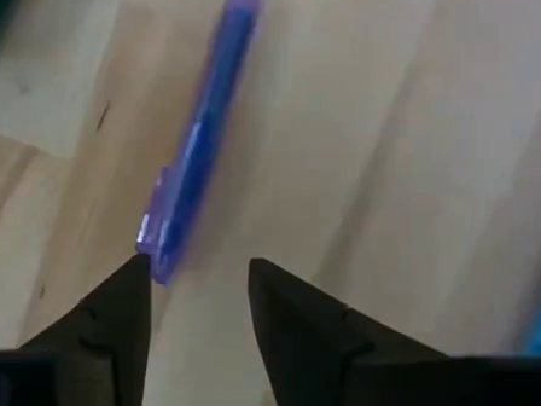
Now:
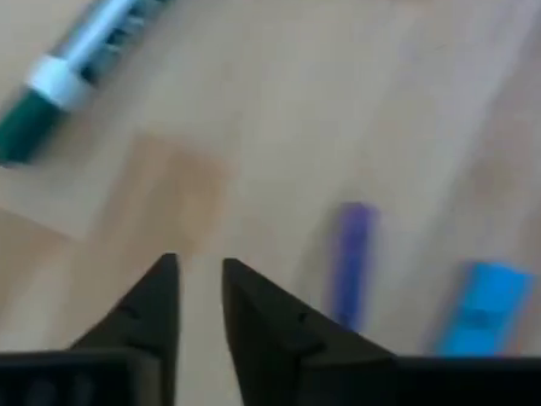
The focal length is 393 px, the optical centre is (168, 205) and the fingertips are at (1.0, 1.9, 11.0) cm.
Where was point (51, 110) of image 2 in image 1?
out of view
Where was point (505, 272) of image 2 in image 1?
out of view
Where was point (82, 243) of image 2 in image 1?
[72, 162]
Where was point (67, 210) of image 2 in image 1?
[48, 119]
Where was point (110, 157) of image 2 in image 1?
[91, 37]
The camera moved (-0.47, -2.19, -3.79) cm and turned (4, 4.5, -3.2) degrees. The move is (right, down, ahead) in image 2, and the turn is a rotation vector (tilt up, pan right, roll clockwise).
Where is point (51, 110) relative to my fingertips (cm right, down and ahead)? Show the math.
Same point in image 1: out of view, so can't triangulate
Estimated depth ≈ 13.2 cm
Right of the camera = (x - centre x) · depth / focal length = (51 - 168) · 13.2 / 393 = -3.9 cm
Down from the camera = (y - centre y) · depth / focal length = (110 - 205) · 13.2 / 393 = -3.2 cm
From the fingertips = (right, down, depth) - fingertips = (-3.9, -3.2, 13.2) - (1.0, 1.9, 11.0) = (-4.9, -5.1, 2.2) cm
If I closed now, would that point be between the fingertips? no
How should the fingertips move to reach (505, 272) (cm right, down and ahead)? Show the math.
Same point in image 1: out of view, so can't triangulate
Estimated depth ≈ 16.1 cm
Right of the camera ≈ 14.0 cm
Down from the camera ≈ 2.8 cm
From the fingertips = (right, down, depth) - fingertips = (14.0, 2.8, 16.1) - (1.0, 1.9, 11.0) = (13.0, 0.9, 5.1) cm
If I closed now, would that point be between the fingertips? no
